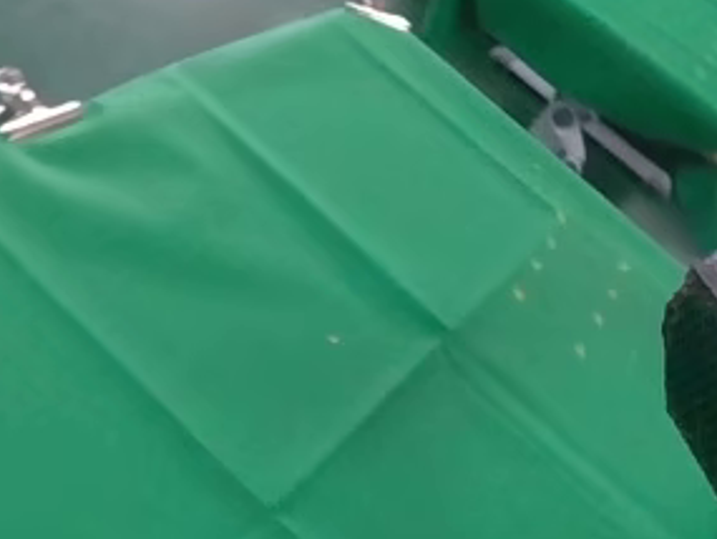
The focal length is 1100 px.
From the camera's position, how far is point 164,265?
2.542 ft

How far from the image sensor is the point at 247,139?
3.045 ft

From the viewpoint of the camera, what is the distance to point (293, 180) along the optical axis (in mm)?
930

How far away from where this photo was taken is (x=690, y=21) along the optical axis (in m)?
1.822

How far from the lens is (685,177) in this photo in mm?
1709

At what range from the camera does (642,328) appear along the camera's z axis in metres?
1.071

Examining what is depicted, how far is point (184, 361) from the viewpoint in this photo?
0.728 m

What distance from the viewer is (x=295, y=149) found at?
96.1 centimetres
